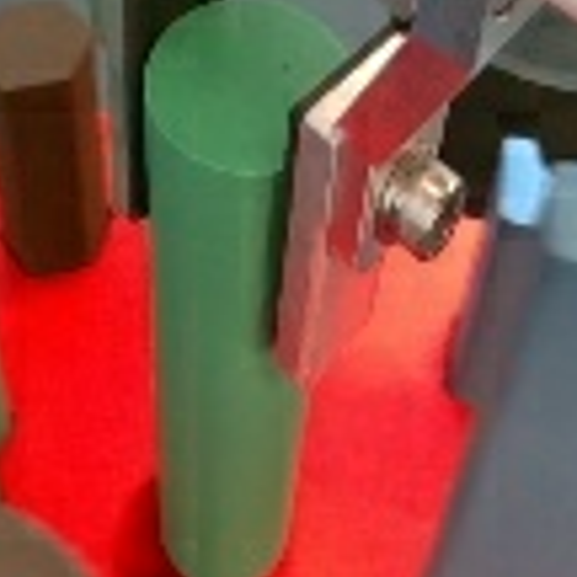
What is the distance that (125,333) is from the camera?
237mm

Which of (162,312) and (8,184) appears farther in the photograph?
(8,184)

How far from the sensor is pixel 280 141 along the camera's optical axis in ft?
0.43

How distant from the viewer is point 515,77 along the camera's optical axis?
301 millimetres

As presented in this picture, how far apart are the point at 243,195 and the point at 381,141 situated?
0.02 meters

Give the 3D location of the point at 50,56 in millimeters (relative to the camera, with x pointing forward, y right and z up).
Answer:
(218, -62, 45)

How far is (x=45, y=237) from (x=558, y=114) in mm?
178

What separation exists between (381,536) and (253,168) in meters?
0.10

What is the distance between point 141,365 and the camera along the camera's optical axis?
0.23m

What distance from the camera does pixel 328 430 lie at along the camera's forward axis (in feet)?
0.74

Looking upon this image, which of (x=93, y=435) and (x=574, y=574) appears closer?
(x=574, y=574)

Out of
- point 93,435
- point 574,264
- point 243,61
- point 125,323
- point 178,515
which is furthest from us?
point 125,323

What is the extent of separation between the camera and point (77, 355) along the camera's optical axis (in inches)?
9.12

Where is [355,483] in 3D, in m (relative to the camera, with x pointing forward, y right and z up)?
(0.218, 0.017, -0.038)

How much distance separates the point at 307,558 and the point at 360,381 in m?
0.04

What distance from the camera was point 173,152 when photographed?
13.0cm

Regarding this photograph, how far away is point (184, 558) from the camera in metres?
0.18

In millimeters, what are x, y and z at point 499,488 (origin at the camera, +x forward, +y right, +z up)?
(149, 36, -26)

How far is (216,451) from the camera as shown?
0.16 m

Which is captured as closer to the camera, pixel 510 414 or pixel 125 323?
pixel 510 414

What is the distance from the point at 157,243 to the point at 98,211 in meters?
0.11

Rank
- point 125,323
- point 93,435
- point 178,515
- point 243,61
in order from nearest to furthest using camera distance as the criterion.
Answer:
point 243,61
point 178,515
point 93,435
point 125,323

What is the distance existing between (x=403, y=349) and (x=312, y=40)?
0.11 meters
